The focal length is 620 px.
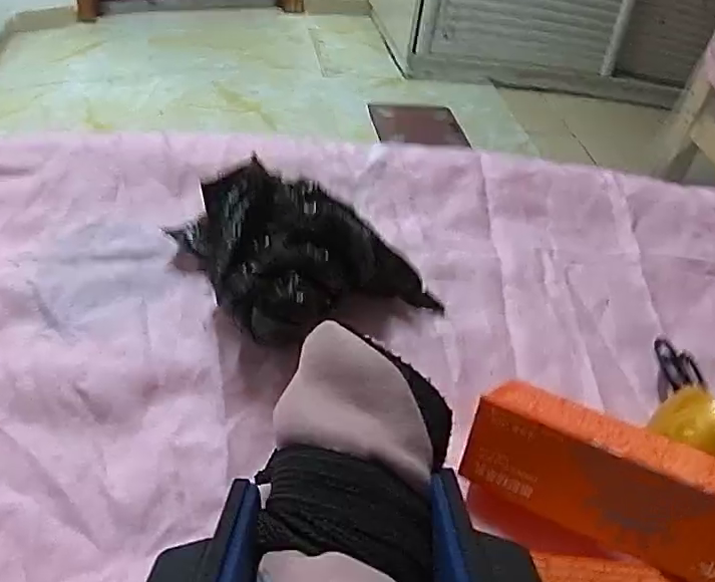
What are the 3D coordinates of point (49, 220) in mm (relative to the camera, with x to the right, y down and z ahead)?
(-114, -28, 208)

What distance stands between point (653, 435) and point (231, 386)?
0.11 meters

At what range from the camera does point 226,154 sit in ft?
0.79

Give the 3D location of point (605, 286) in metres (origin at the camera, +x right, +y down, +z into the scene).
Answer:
(0.094, -0.003, 0.222)

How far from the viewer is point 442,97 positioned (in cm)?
191.2

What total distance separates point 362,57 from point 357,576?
7.074ft

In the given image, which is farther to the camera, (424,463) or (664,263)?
(664,263)

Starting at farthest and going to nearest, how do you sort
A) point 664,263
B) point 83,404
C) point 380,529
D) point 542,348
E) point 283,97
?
point 283,97, point 664,263, point 542,348, point 83,404, point 380,529

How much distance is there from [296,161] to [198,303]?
80mm

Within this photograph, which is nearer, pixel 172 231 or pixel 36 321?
pixel 36 321

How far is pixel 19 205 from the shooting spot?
0.21 metres

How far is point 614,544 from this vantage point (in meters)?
0.13

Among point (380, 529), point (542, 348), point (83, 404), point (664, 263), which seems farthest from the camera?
point (664, 263)

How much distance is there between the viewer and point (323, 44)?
2.10 metres

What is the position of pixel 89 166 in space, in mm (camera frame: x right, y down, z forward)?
(-106, -52, 227)

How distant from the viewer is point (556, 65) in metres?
2.03

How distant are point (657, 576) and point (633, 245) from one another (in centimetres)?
15.2

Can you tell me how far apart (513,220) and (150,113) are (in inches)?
65.01

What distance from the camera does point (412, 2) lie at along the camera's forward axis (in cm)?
183.8

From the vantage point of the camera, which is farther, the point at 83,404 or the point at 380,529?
the point at 83,404

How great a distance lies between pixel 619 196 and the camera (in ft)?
0.84

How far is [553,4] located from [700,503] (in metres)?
2.09

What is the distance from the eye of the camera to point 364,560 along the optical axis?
93mm
